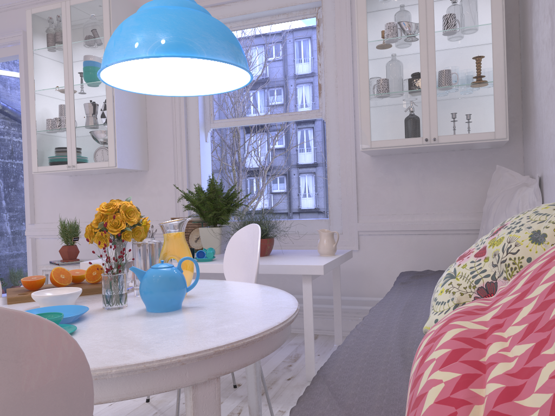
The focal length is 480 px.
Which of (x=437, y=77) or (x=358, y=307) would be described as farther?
(x=358, y=307)

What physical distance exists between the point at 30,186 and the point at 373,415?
13.6ft

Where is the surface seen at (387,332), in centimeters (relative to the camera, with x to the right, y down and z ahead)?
(37, 42, 163)

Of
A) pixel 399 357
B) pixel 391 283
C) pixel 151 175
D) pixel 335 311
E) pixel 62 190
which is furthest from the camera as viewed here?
pixel 62 190

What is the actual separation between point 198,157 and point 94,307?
2409 mm

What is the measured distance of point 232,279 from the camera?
234 cm

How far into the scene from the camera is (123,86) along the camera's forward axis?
1924mm

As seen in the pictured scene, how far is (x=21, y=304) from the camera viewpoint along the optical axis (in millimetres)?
1588

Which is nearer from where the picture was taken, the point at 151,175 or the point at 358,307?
the point at 358,307

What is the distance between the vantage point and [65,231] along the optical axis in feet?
11.7

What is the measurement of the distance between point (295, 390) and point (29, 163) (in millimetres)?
3269

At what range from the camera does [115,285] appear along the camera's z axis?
1453 mm

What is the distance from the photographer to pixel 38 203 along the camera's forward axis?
14.2ft

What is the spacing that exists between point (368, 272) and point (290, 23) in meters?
1.94

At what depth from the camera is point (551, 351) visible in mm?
589

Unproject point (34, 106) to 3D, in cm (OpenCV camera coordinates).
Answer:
(-192, -80, 380)

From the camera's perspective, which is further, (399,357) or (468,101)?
(468,101)

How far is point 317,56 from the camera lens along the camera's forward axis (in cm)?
356

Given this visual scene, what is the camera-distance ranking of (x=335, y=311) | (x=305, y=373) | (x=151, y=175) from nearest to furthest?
(x=305, y=373) < (x=335, y=311) < (x=151, y=175)

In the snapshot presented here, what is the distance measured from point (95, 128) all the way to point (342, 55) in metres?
1.89

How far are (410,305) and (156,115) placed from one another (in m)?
2.67

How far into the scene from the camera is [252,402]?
1.80 metres

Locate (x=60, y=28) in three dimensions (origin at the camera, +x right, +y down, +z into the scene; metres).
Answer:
(-1.66, -1.37, 3.69)
